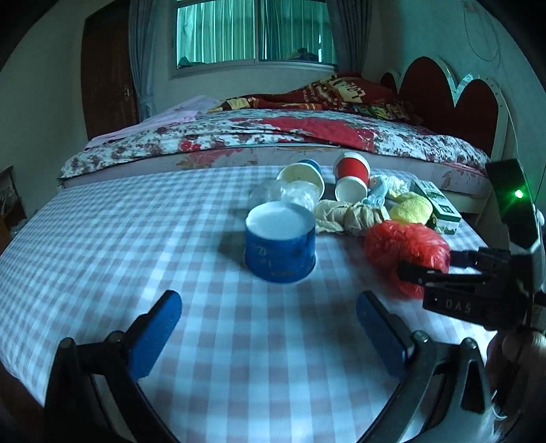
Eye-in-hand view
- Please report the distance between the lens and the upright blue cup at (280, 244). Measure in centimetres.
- around 17.7 centimetres
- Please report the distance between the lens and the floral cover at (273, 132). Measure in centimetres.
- around 49.1 centimetres
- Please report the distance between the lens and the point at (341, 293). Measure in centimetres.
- around 18.6 centimetres
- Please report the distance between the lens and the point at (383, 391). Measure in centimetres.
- around 10.4 centimetres
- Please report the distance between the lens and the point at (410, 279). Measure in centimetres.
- around 14.8 centimetres
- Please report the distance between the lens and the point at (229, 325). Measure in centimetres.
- around 16.3 centimetres
